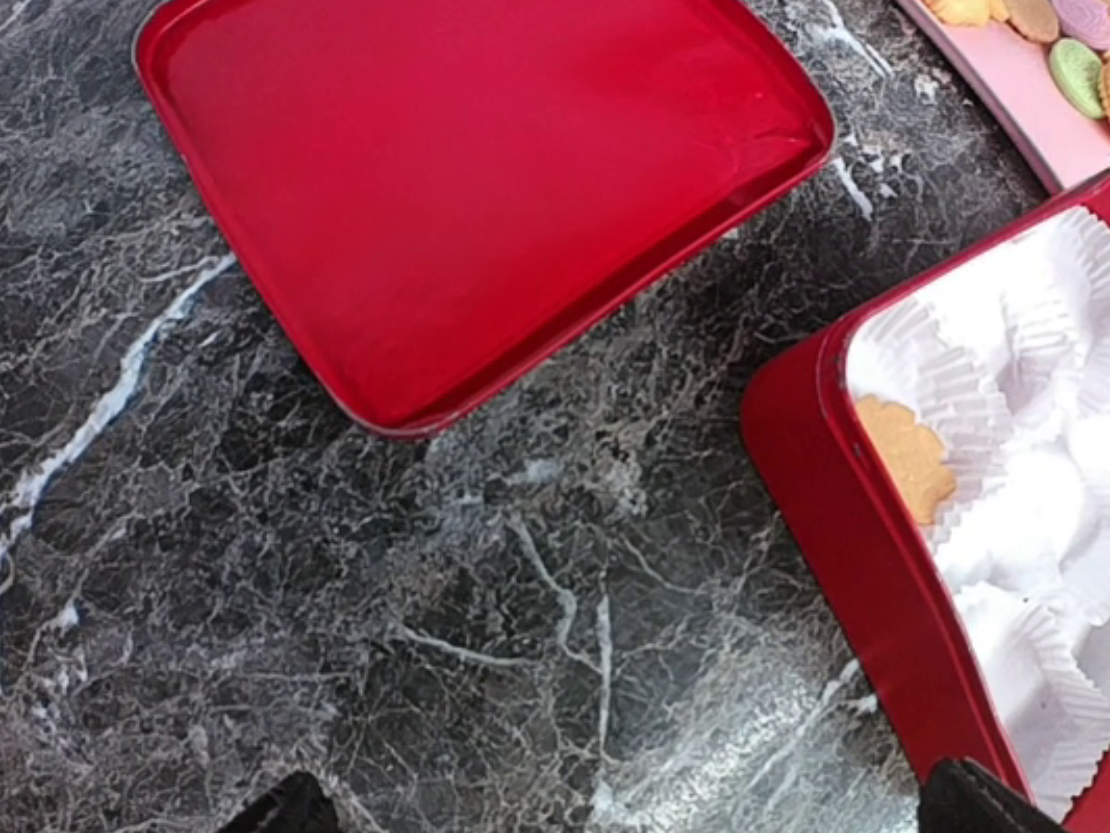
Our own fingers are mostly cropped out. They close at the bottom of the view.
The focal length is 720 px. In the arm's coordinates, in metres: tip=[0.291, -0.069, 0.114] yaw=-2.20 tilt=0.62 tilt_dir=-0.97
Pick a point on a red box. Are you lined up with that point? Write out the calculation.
Red box: pixel (854, 529)
Where the gripper would land, going straight down: (546, 692)
Gap right in the image: about 0.075 m
Gap up in the image: about 0.043 m
Image right, in the arm's axes = (cos(yaw), sin(yaw)) = (cos(-2.20), sin(-2.20)) = (-0.589, -0.808)
Image up, in the arm's axes = (-sin(yaw), cos(yaw)) = (0.808, -0.589)
Move = gap right * image right + gap up * image up = 0.075 * (-0.589, -0.808) + 0.043 * (0.808, -0.589) = (-0.009, -0.086) m
New position = tip + move = (0.291, -0.069) + (-0.009, -0.086) = (0.282, -0.155) m
Distance to move = sqrt((-0.009)^2 + (-0.086)^2) = 0.086 m
Lined up (within 0.02 m)? 0.086 >= 0.02, so no
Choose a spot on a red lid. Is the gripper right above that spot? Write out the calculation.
Red lid: pixel (452, 142)
Where the gripper would land, going straight down: (546, 692)
Gap right in the image: about -0.030 m
Gap up in the image: about 0.164 m
Image right, in the arm's axes = (cos(yaw), sin(yaw)) = (cos(-2.20), sin(-2.20)) = (-0.589, -0.808)
Image up, in the arm's axes = (-sin(yaw), cos(yaw)) = (0.808, -0.589)
Move = gap right * image right + gap up * image up = -0.030 * (-0.589, -0.808) + 0.164 * (0.808, -0.589) = (0.150, -0.072) m
New position = tip + move = (0.291, -0.069) + (0.150, -0.072) = (0.441, -0.141) m
Distance to move = sqrt(0.150^2 + (-0.072)^2) = 0.166 m
Lined up (within 0.02 m)? 0.166 >= 0.02, so no
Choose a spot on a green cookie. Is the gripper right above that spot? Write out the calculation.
Green cookie: pixel (1077, 69)
Where the gripper would land, going straight down: (546, 692)
Gap right in the image: about 0.251 m
Gap up in the image: about 0.256 m
Image right, in the arm's axes = (cos(yaw), sin(yaw)) = (cos(-2.20), sin(-2.20)) = (-0.589, -0.808)
Image up, in the arm's axes = (-sin(yaw), cos(yaw)) = (0.808, -0.589)
Move = gap right * image right + gap up * image up = 0.251 * (-0.589, -0.808) + 0.256 * (0.808, -0.589) = (0.059, -0.354) m
New position = tip + move = (0.291, -0.069) + (0.059, -0.354) = (0.350, -0.423) m
Distance to move = sqrt(0.059^2 + (-0.354)^2) = 0.359 m
Lined up (within 0.02 m)? 0.359 >= 0.02, so no
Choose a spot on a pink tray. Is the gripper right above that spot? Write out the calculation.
Pink tray: pixel (1063, 144)
Where the gripper would land, going straight down: (546, 692)
Gap right in the image: about 0.231 m
Gap up in the image: about 0.210 m
Image right, in the arm's axes = (cos(yaw), sin(yaw)) = (cos(-2.20), sin(-2.20)) = (-0.589, -0.808)
Image up, in the arm's axes = (-sin(yaw), cos(yaw)) = (0.808, -0.589)
Move = gap right * image right + gap up * image up = 0.231 * (-0.589, -0.808) + 0.210 * (0.808, -0.589) = (0.034, -0.310) m
New position = tip + move = (0.291, -0.069) + (0.034, -0.310) = (0.325, -0.379) m
Distance to move = sqrt(0.034^2 + (-0.310)^2) = 0.312 m
Lined up (within 0.02 m)? 0.312 >= 0.02, so no
